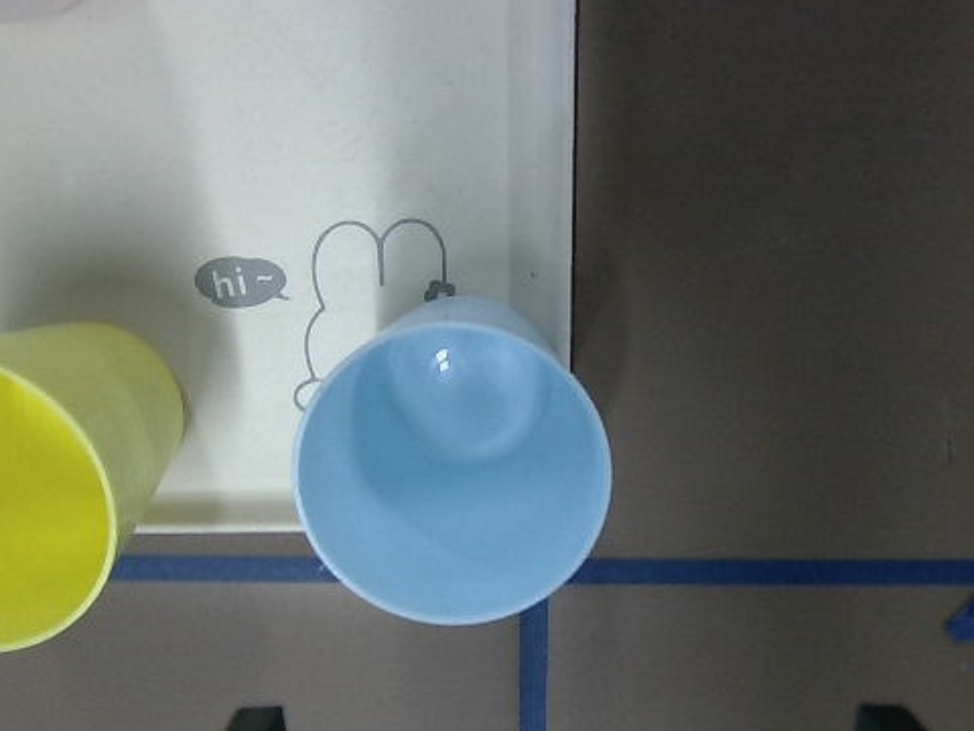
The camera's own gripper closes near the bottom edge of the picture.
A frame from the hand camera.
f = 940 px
How far off is the cup located at (11, 453) from the hand's fingertips (metres)?

0.204 m

